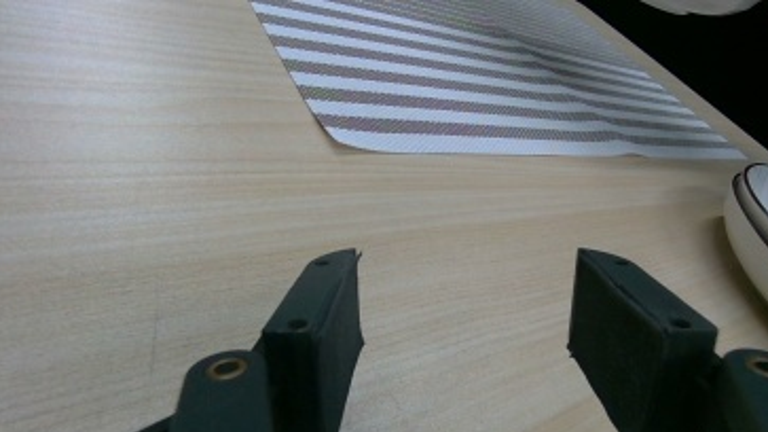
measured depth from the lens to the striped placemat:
313 millimetres
